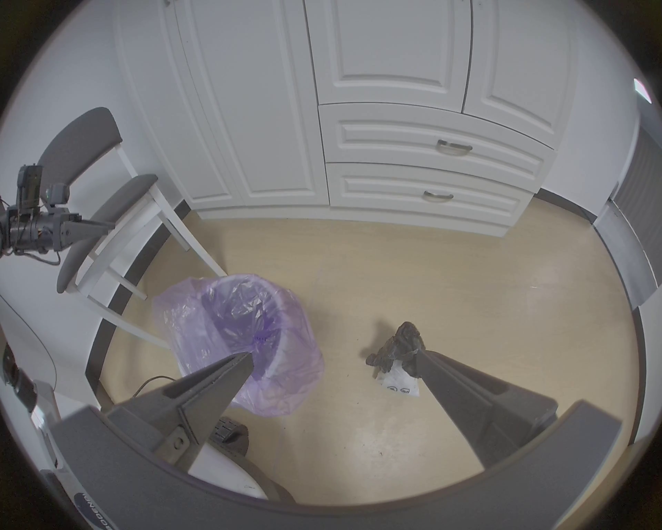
Seen from the camera, point (387, 130) lies at a depth of 42 cm.
Comparing point (257, 239) with point (359, 402), the object at greater depth is point (257, 239).
The distance between the lens and point (276, 339) is 27 cm.
In the real scene, point (254, 264) and point (359, 402) are separated by 58 cm, point to point.
Looking through the camera, point (289, 307) is about 29 cm away.
Point (208, 152) sits 54 cm from the camera.
The camera is separated from point (254, 264) by 66 cm.
A straight line from point (387, 130) to point (289, 307) would be 52 cm long.
